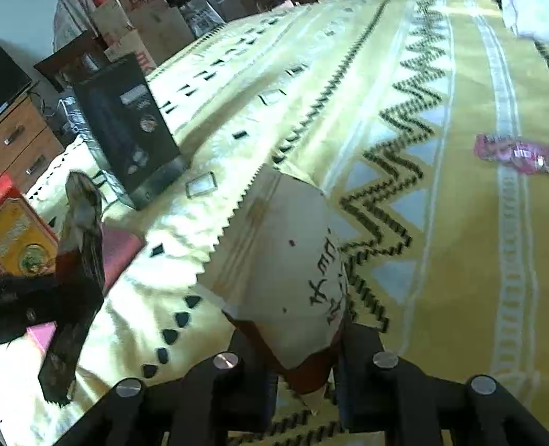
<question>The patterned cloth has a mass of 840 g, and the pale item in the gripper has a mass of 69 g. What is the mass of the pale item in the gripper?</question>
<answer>The pale item in the gripper has a mass of 69 g.</answer>
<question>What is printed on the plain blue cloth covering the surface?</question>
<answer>The cloth isn't plain blue; it is pale yellow with dark zigzag lines and other patterns.</answer>
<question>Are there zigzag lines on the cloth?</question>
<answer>Yes, dark zigzag lines run along the cloth.</answer>
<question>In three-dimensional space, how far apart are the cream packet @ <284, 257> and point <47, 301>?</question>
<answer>Approximately 12.4 centimeters.</answer>
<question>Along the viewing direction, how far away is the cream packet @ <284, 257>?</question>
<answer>Approximately 7.7 centimeters.</answer>
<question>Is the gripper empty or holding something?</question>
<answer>Holding something</answer>
